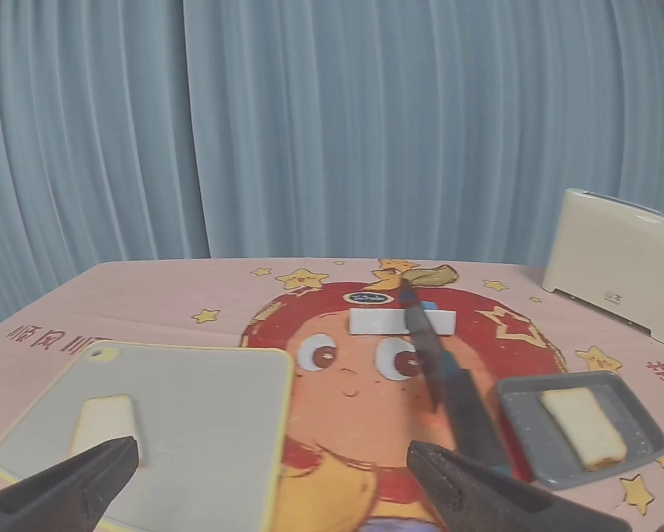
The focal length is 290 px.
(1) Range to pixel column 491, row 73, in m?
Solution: about 0.799 m
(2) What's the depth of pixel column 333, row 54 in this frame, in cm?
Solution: about 82.0 cm
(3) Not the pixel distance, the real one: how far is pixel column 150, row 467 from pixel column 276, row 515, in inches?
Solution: about 3.7 in
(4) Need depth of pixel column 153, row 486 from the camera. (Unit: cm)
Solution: about 13.1 cm
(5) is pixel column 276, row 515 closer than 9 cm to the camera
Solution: no
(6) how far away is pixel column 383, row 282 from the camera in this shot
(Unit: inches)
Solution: about 17.7 in
